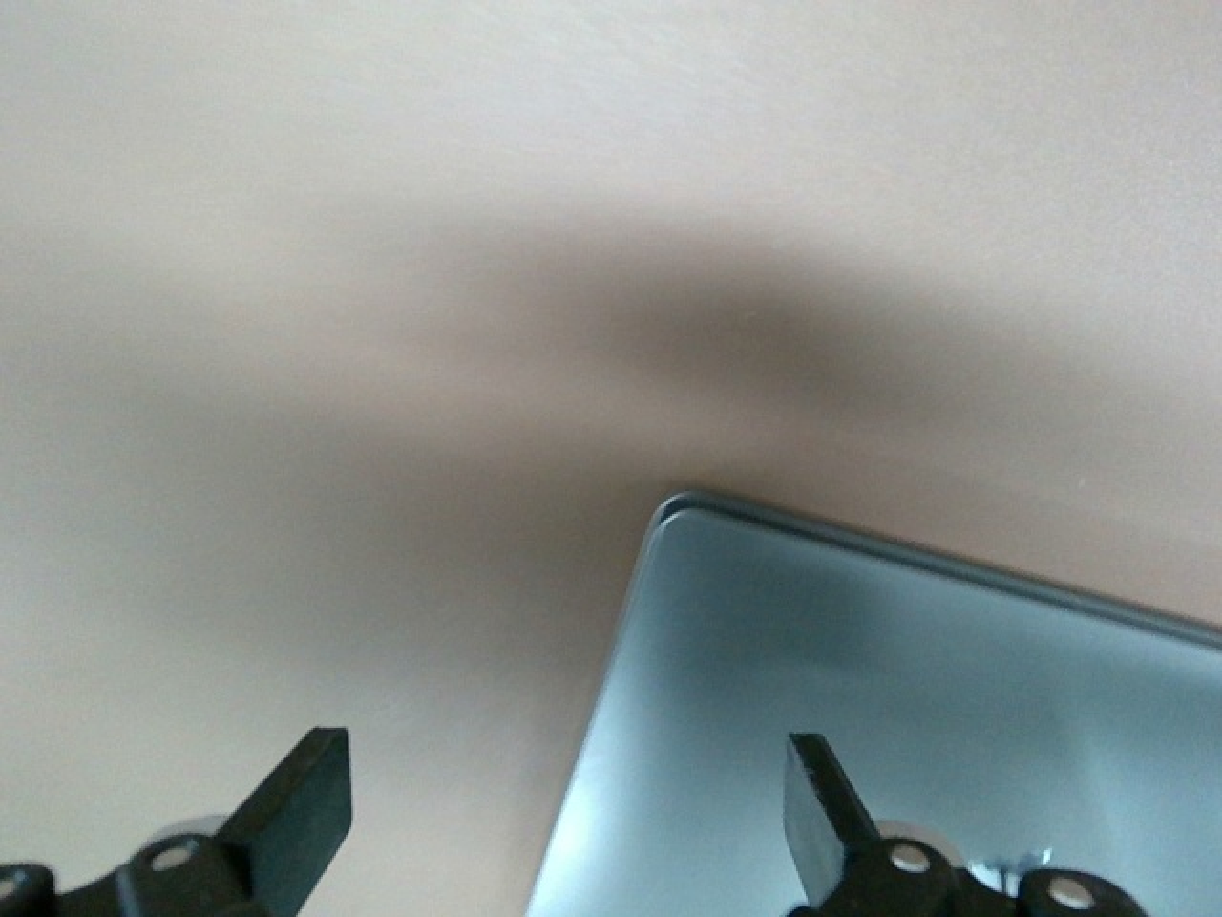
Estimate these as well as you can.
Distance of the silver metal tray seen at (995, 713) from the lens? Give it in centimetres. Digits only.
23.3

